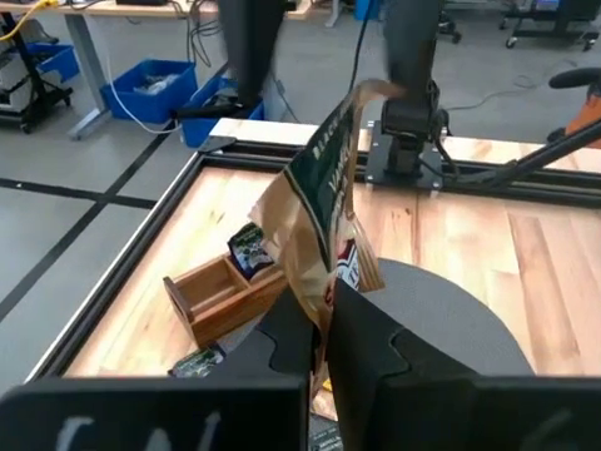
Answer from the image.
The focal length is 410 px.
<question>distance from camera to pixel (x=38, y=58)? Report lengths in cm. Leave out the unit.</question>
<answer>294.1</answer>
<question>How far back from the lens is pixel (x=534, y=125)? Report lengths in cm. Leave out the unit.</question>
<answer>252.3</answer>
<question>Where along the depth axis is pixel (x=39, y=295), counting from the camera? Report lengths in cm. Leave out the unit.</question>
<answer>160.6</answer>
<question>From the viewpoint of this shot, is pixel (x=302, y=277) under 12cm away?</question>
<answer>Yep.</answer>
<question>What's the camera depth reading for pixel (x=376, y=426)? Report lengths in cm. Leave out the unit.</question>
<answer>6.4</answer>
